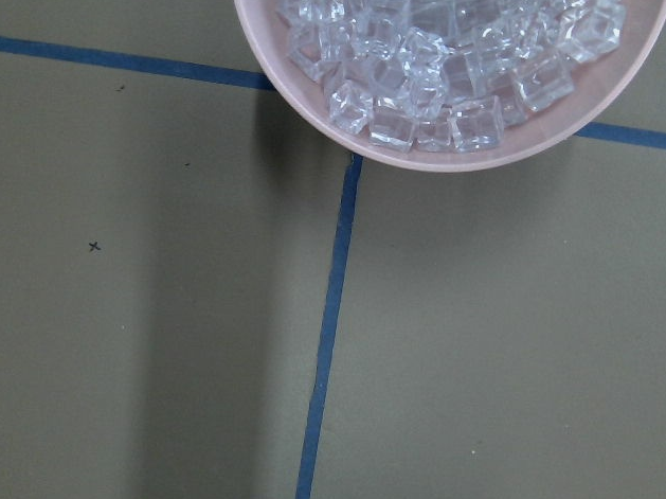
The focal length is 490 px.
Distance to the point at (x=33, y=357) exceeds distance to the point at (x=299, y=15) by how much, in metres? 0.087 m more distance.
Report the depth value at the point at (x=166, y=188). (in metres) I'd estimate 0.329 m.
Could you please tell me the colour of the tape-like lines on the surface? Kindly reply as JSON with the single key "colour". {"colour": "blue"}
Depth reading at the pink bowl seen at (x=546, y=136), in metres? It's roughly 0.230 m from the lens.
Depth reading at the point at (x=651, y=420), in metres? Looks like 0.335 m.
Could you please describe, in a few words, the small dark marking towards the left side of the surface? A small x-shaped cross
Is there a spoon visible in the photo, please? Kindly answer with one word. No
